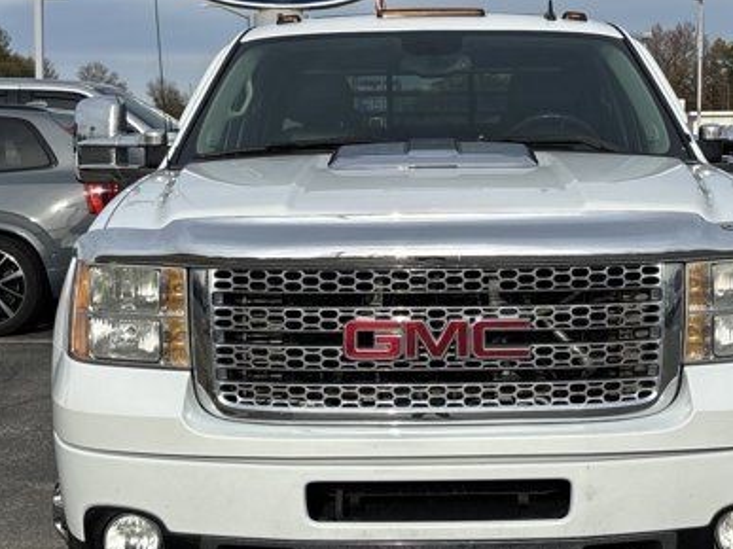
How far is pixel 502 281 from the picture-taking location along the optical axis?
297cm

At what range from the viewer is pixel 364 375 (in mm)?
3031

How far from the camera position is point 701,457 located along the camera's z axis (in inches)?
116

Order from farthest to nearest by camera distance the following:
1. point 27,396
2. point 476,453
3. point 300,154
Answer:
point 27,396 > point 300,154 > point 476,453

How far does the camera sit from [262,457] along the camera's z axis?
116 inches

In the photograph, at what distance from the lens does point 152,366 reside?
3.10m

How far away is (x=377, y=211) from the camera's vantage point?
3.09m

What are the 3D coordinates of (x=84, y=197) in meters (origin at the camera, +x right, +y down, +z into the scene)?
(-2.10, -0.57, 9.57)

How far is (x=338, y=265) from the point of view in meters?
2.96

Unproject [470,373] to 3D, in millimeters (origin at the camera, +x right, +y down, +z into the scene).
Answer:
(247, 236, 3027)

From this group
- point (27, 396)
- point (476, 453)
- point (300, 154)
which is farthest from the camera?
point (27, 396)

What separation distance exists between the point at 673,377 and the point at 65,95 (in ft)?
38.2

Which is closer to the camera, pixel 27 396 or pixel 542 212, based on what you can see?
pixel 542 212

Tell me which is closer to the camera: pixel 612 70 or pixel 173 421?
pixel 173 421

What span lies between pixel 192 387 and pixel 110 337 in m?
0.25

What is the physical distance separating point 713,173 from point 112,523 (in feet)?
6.78

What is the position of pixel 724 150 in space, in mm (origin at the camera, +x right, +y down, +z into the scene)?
(1320, -457, 4641)

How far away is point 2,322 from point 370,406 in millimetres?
7017

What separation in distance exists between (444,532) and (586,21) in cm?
280

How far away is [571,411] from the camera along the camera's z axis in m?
3.01

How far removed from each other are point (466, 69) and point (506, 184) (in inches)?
57.7

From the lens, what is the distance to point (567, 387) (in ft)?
9.91

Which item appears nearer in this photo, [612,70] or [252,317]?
[252,317]
